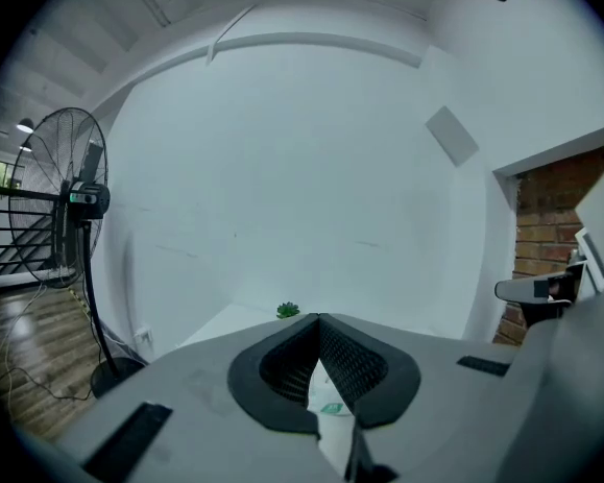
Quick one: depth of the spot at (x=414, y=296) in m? About 0.489 meters.
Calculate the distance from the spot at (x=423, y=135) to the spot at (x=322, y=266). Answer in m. They're about 0.682 meters apart.
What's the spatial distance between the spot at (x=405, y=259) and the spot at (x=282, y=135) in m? Roughly 0.643 meters in a straight line.
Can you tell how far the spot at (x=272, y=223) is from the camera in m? Somewhere near 0.532 meters.
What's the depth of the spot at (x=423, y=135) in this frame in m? The camera is 0.468 meters from the spot at (x=423, y=135).
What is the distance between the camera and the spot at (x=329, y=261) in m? Its depth is about 0.516 meters.
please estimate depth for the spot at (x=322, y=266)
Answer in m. The depth is 0.518 meters.
